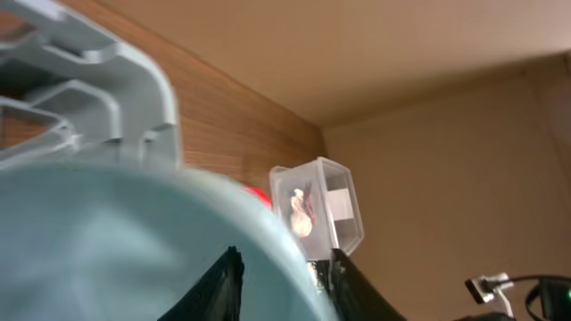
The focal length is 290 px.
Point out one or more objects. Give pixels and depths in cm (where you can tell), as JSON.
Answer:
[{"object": "rack wall", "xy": [89, 80], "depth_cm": 17.3}, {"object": "bowl", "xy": [106, 250]}]

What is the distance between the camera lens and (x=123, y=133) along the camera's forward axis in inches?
7.33

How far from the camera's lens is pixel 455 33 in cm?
51.5

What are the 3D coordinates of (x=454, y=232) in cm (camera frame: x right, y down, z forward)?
(51.8, 21.9, 88.4)

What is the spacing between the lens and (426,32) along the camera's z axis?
49.0 cm

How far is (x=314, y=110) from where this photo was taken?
799mm

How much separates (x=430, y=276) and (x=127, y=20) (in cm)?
100.8

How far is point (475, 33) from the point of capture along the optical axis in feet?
1.75

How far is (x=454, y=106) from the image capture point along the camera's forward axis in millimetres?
903

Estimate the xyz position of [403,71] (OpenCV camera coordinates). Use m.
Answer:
(0.264, -0.202, 0.648)

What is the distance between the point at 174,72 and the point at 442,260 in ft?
3.04

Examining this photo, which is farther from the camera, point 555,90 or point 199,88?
point 555,90

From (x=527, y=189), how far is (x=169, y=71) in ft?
3.19

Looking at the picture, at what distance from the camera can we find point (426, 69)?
66.7 cm

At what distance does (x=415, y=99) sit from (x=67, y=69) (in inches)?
35.97

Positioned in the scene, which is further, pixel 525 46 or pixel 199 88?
pixel 525 46

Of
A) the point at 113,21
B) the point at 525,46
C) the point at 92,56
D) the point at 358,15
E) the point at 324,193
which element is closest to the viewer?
the point at 92,56

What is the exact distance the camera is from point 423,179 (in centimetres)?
93.0
